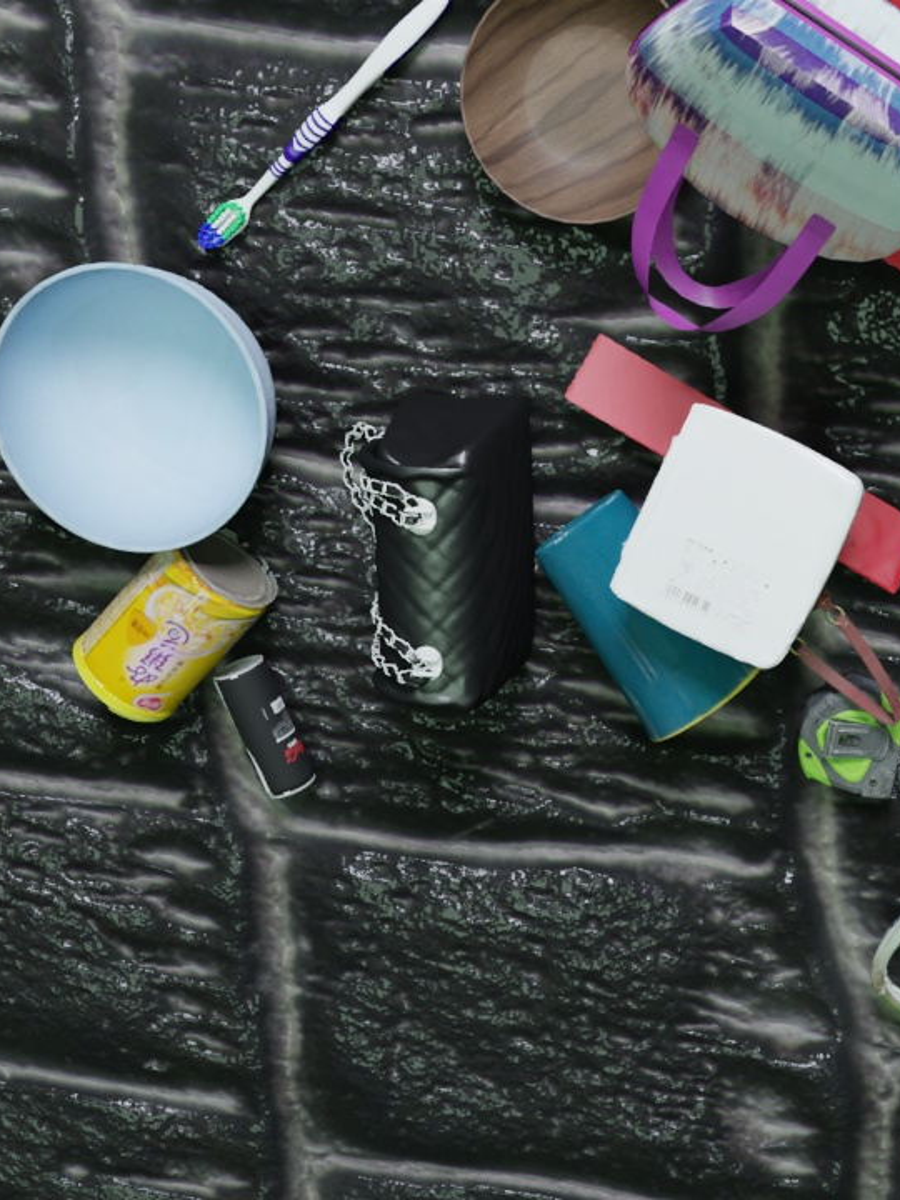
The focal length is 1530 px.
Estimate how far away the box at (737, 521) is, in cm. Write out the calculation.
Edges: (783, 434), (691, 639)
True span ~ 11.4 cm
Apparent span = sqrt((783 - 691)**2 + (639 - 434)**2) = 225 px
Depth = focal length * true span / apparent span = 1530 * 11.4 / 225 = 77.5 cm
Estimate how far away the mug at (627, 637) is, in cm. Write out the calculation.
Edges: (572, 519), (712, 714)
True span ~ 13.0 cm
Apparent span = sqrt((712 - 572)**2 + (714 - 519)**2) = 240 px
Depth = focal length * true span / apparent span = 1530 * 13.0 / 240 = 82.9 cm
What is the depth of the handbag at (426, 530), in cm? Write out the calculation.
Edges: (434, 391), (444, 705)
True span ~ 16.4 cm
Apparent span = sqrt((444 - 434)**2 + (705 - 391)**2) = 314 px
Depth = focal length * true span / apparent span = 1530 * 16.4 / 314 = 79.9 cm
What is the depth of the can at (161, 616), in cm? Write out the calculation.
Edges: (241, 546), (103, 704)
True span ~ 11.8 cm
Apparent span = sqrt((241 - 103)**2 + (704 - 546)**2) = 210 px
Depth = focal length * true span / apparent span = 1530 * 11.8 / 210 = 86.0 cm
